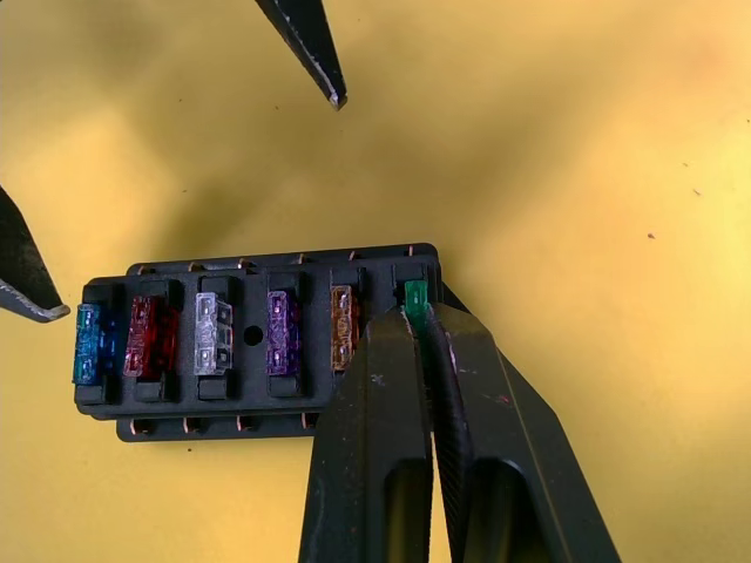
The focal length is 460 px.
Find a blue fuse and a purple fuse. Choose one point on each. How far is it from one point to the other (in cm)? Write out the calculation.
Blue fuse: at (87, 321), depth ≈ 11.5 cm
Purple fuse: at (283, 352), depth ≈ 11.3 cm
Difference across the image ≈ 5.0 cm
Depth difference = 11.5 - 11.3 = 0.2 cm
Distance = √(difference across the image² + depth difference²) = √(5.0² + 0.2²) = 5.0 cm
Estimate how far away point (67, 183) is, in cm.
15.9
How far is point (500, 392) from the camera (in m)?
0.07
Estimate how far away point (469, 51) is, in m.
0.15
